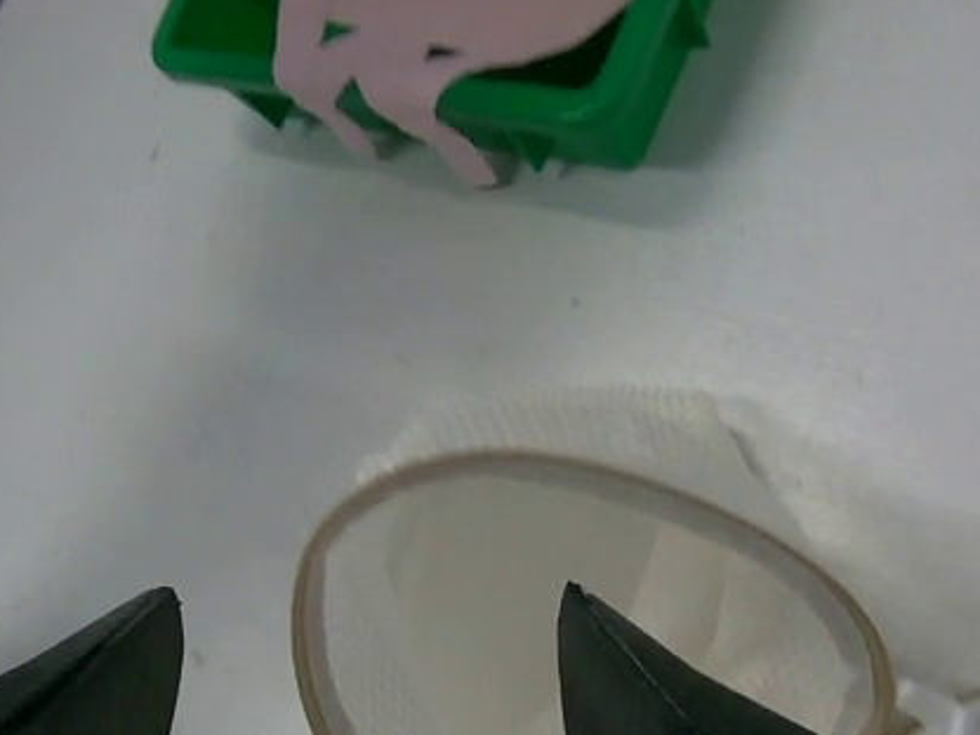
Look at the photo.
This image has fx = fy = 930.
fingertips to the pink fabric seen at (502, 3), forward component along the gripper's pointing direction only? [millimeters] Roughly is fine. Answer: 306 millimetres.
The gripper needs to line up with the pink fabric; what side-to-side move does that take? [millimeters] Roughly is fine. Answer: Right 45 millimetres.
